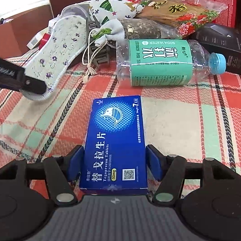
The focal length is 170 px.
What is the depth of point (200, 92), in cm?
21.2
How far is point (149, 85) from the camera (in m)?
0.234
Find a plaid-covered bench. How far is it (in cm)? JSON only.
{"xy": [212, 124], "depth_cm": 17.3}
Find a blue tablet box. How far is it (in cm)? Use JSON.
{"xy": [115, 142], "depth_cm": 13.1}
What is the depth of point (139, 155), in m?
0.120
